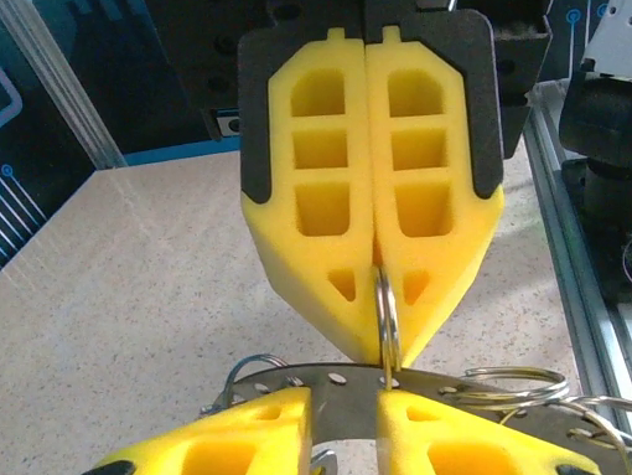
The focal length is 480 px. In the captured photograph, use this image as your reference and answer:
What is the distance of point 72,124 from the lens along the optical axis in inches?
33.36

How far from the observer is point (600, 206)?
0.407 m

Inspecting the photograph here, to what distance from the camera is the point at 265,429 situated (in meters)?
0.074

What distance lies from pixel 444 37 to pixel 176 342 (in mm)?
441

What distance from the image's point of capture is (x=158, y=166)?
31.87 inches

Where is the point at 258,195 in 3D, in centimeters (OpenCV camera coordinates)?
(-1.1, -0.8, 9.1)

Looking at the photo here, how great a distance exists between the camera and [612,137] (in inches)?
13.74

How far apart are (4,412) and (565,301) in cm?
52.5

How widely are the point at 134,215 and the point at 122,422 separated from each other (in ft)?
1.156

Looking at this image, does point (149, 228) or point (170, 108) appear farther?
point (170, 108)

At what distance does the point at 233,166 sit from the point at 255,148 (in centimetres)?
65.9

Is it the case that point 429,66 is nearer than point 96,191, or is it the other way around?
point 429,66

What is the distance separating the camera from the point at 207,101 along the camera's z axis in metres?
0.141

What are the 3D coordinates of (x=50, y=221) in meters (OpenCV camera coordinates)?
(-0.414, -0.025, 0.765)

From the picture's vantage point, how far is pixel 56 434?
0.432 m

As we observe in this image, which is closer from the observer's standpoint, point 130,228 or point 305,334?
point 305,334

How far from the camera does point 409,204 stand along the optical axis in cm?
9.3
